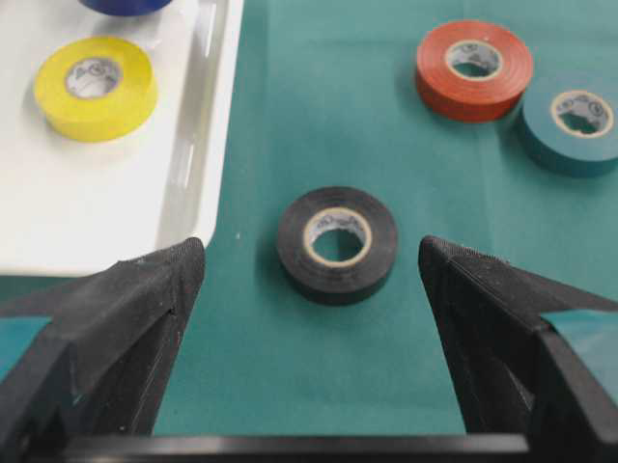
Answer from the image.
(1) Is the spot at pixel (381, 296) or is the spot at pixel (525, 78) the farther one from the camera?
1. the spot at pixel (381, 296) 2. the spot at pixel (525, 78)
Solution: 2
(2) Is the spot at pixel (459, 321) or is the spot at pixel (189, 55) the farther one from the camera?
1. the spot at pixel (459, 321) 2. the spot at pixel (189, 55)
Solution: 2
(3) Tell me if the spot at pixel (592, 166) is beyond 10 cm from the camera.
1. No 2. Yes
Solution: 2
(4) What's the range from the camera to the spot at pixel (383, 293)?
1. 33.9 cm 2. 70.6 cm
Solution: 1
